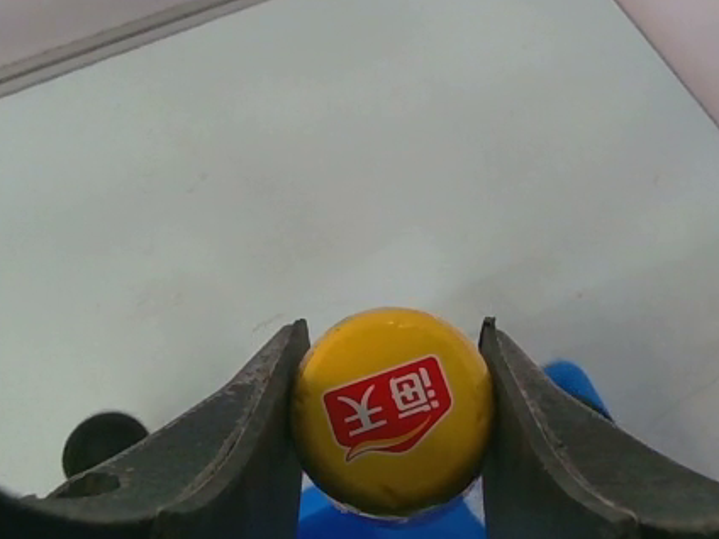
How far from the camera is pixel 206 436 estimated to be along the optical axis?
3.57 inches

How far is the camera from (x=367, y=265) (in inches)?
20.00

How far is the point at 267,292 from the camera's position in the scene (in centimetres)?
49.7

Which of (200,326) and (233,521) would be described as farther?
(200,326)

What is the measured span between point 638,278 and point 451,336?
1.442 feet

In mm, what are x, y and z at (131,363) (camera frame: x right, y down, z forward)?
(-144, 60, 474)

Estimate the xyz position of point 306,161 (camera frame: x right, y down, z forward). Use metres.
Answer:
(-0.038, -0.079, 0.537)

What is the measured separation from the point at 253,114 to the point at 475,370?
46.4 centimetres

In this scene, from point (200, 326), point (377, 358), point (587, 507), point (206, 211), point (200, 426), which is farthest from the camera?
point (206, 211)

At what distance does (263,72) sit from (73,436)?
12.54 inches

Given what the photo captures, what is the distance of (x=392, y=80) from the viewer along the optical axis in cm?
56.9

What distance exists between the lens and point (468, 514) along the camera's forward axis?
445 mm

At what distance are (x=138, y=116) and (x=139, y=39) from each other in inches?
3.09

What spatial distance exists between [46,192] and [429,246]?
0.268 metres

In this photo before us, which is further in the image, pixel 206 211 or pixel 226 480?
pixel 206 211

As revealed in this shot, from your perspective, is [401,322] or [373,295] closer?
[401,322]

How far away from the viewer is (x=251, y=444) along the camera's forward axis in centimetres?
8.7

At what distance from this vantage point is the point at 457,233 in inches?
20.55

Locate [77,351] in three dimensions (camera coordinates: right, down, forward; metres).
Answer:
(-0.178, 0.052, 0.475)

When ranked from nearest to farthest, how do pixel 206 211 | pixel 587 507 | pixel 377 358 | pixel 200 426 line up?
pixel 587 507 → pixel 200 426 → pixel 377 358 → pixel 206 211

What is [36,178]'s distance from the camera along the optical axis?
520 millimetres

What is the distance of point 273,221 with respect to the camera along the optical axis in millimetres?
517

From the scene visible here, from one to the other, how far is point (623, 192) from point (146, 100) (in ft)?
1.191
